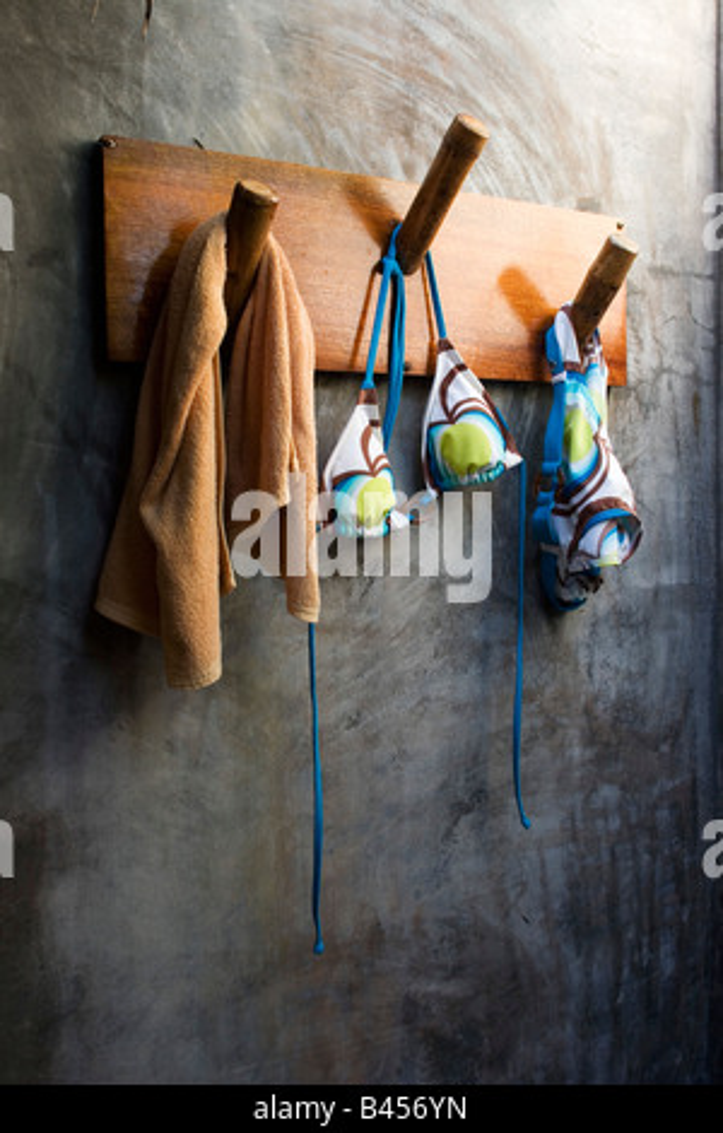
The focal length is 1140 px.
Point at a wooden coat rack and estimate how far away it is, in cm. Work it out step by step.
Position in the image: (348, 247)
Edges: (107, 218), (622, 290)
Size in pixels = √((622 - 107)² + (290 - 218)²) = 520 px
True size ≈ 45.4 cm
Distance from the camera = focal length × true size / size in pixels = 1140 × 45.4 / 520 = 99.5 cm
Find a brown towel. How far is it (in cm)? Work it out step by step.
Position in the image: (194, 456)
Edges: (169, 683), (222, 215)
Size in pixels = √((222 - 169)² + (683 - 215)²) = 471 px
True size ≈ 36.0 cm
Distance from the camera = focal length × true size / size in pixels = 1140 × 36.0 / 471 = 87.1 cm
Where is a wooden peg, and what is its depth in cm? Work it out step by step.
Position in the image: (439, 189)
Edges: (403, 271), (473, 119)
Size in pixels = √((473 - 403)² + (271 - 119)²) = 167 px
True size ≈ 13.9 cm
Distance from the camera = focal length × true size / size in pixels = 1140 × 13.9 / 167 = 94.9 cm
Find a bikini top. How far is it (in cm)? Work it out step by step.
Position in the image: (447, 449)
Edges: (394, 232), (524, 825)
Size in pixels = √((524 - 394)² + (825 - 232)²) = 607 px
True size ≈ 52.7 cm
Distance from the camera = focal length × true size / size in pixels = 1140 × 52.7 / 607 = 99.0 cm
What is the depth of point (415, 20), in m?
1.035
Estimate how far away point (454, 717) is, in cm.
108.6
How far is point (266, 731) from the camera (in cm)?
101.0
